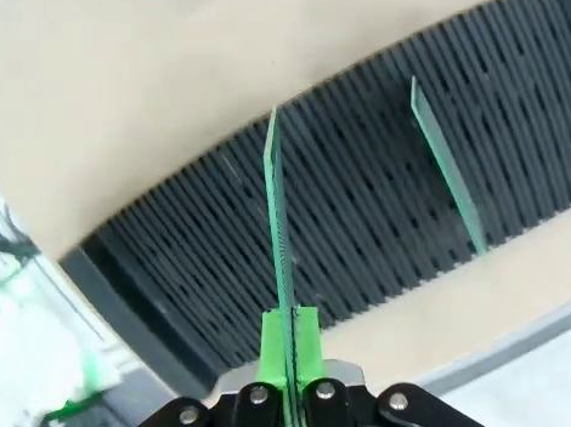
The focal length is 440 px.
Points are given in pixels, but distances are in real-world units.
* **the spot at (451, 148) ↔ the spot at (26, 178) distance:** 35.6cm
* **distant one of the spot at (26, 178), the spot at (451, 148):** the spot at (26, 178)
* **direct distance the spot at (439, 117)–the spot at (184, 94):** 18.5cm
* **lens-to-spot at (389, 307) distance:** 37.6cm
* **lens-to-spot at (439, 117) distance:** 29.1cm
